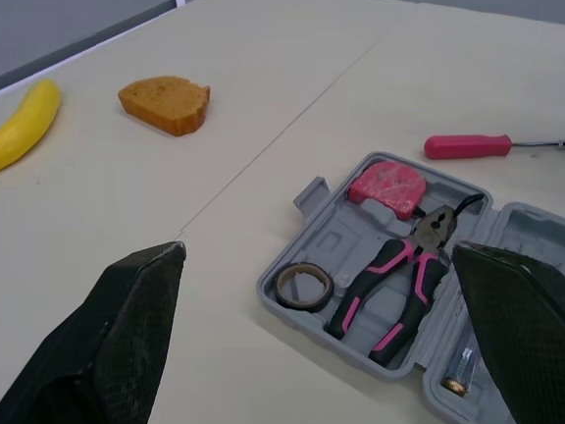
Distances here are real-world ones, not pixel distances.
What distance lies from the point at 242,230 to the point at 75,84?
0.382 metres

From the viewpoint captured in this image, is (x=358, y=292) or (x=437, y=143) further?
(x=437, y=143)

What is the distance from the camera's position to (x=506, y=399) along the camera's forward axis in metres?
0.078

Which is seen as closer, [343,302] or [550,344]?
[550,344]

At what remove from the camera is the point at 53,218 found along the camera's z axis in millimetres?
367

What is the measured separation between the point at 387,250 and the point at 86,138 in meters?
0.365

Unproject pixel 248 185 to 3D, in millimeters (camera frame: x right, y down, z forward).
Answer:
(-33, -25, 379)

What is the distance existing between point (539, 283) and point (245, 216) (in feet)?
0.958

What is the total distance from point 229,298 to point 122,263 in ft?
0.722

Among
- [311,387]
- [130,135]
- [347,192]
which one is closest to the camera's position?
[311,387]

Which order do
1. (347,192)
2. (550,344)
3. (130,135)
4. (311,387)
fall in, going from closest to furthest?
(550,344)
(311,387)
(347,192)
(130,135)

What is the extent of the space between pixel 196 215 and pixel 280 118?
0.559ft

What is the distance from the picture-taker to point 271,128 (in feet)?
1.457

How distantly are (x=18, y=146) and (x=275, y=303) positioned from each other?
0.352 metres

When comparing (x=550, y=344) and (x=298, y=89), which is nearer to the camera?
(x=550, y=344)

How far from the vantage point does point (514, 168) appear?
37.6 cm

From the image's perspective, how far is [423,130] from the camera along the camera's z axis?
42.4 cm

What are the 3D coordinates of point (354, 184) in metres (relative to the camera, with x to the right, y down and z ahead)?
(0.065, -0.025, 0.346)

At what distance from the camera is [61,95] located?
525 millimetres

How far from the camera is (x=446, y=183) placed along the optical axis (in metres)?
0.346

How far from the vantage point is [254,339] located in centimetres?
26.8

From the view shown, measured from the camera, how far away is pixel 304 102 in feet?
1.567

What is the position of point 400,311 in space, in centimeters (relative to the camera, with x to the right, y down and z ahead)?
(8.3, 7.0, 26.8)
